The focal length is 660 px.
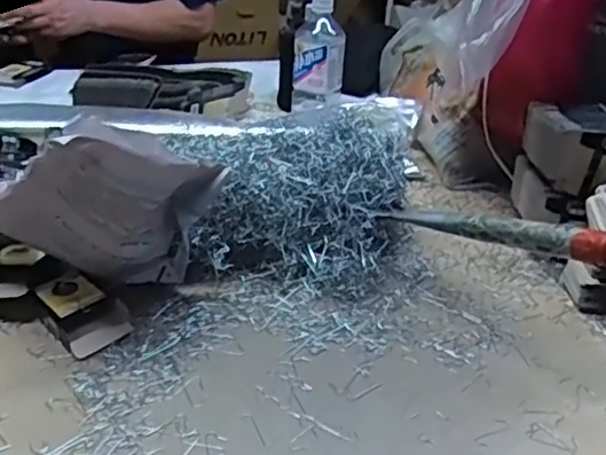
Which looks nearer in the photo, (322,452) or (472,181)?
(322,452)

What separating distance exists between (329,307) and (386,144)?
0.596ft

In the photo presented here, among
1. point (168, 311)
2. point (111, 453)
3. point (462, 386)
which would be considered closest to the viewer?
point (111, 453)

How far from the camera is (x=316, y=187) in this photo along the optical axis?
664 mm

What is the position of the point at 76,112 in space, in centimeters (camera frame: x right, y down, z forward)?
(-31.3, -15.8, 90.9)

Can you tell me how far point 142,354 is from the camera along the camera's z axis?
565mm

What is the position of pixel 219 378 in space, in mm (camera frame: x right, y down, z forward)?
(-69, 125, 542)

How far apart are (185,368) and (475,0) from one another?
49.2cm

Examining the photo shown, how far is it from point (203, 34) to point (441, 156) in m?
0.63

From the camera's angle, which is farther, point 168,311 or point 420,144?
point 420,144

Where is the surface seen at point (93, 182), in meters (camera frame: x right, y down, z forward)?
(-0.167, -0.036, 0.523)

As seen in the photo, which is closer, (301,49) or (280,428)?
(280,428)

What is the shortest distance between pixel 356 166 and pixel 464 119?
217mm

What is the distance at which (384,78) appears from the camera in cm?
114.2

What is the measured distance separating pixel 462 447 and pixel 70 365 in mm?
321

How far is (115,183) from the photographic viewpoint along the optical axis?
1.712 feet

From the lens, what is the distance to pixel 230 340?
0.59 meters

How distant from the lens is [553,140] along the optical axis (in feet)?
2.29

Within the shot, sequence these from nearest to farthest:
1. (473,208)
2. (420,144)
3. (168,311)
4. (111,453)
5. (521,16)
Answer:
1. (111,453)
2. (168,311)
3. (521,16)
4. (473,208)
5. (420,144)

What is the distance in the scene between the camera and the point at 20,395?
510 millimetres

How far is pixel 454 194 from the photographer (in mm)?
864

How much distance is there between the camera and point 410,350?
1.928 feet

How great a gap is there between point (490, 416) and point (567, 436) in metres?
0.06
